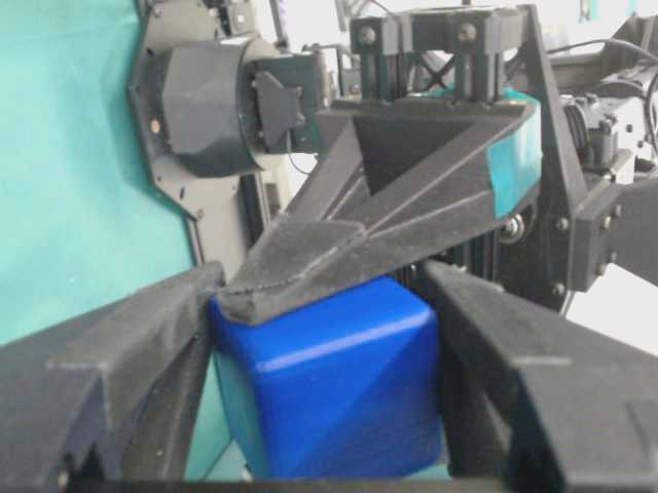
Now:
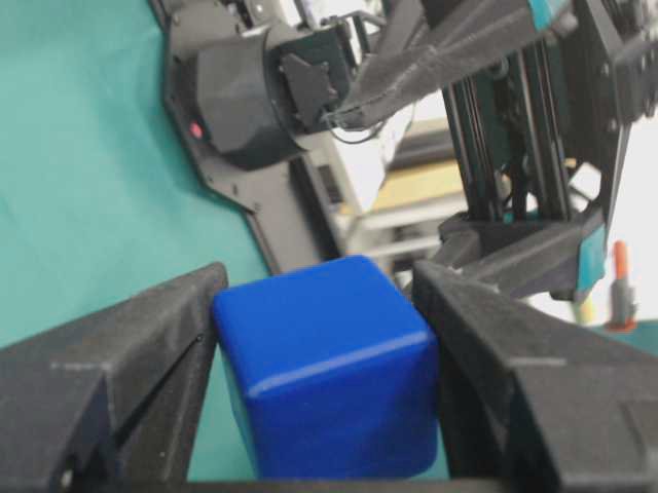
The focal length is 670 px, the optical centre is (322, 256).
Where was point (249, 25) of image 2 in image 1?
[227, 32]
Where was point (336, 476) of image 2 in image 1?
moved
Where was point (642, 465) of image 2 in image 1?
on the gripper
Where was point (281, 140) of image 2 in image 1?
[239, 153]
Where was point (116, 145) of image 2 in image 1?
[70, 125]
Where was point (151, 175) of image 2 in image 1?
[100, 163]
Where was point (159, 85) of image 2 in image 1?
[126, 74]
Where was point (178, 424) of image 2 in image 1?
on the gripper
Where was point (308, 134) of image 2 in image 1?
[268, 153]
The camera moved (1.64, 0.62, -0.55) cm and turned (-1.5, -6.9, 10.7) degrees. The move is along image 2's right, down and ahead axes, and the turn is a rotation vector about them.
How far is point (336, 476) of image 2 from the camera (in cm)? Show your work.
Same point in image 1: it moved, so can't triangulate
Estimated depth ≈ 12.9 cm
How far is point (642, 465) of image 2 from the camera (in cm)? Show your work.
Same point in image 1: it moves with the camera, so can't triangulate
Estimated depth ≈ 7.8 cm
